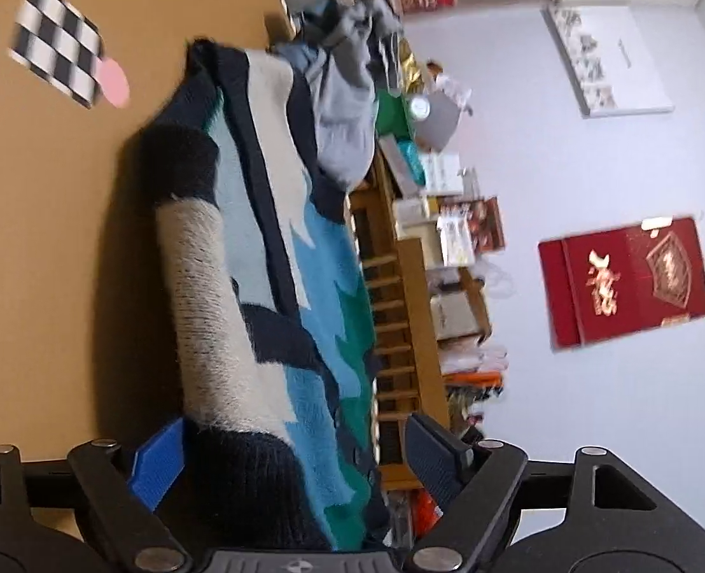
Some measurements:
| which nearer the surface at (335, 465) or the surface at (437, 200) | The surface at (335, 465). |
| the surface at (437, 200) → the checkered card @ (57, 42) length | 127 cm. |
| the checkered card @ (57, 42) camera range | 14 cm. |
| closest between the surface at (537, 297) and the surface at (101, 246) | The surface at (101, 246). |
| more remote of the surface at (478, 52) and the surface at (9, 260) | The surface at (478, 52). |
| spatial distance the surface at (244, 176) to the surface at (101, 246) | 17 cm. |
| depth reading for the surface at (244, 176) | 32 cm. |
